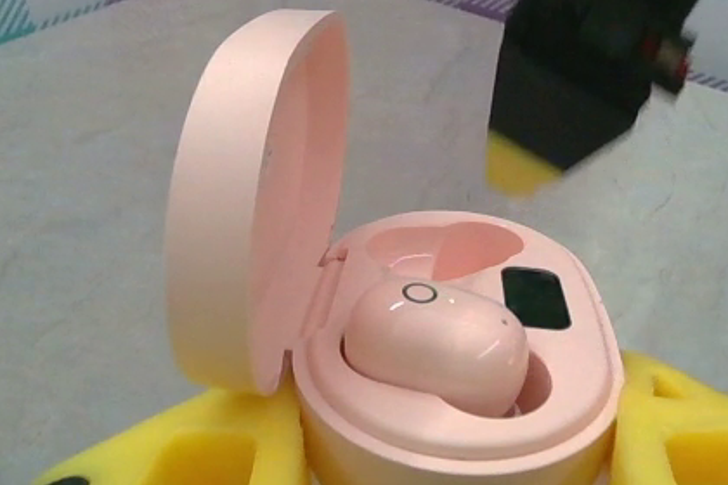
Prompt: From the camera, how far is the pink earbud near (448, 342)?
1) 0.071 meters
2) 0.036 meters
3) 0.280 meters
4) 0.141 meters
Response: 1)

Prompt: What's the pink earbud near (448, 342)'s width (metres)?
Response: 0.012 meters

Prompt: Work out how far the lid near (253, 193) is from the camera's viewpoint.
1) 0.115 meters
2) 0.080 meters
3) 0.165 meters
4) 0.056 meters
Response: 4)

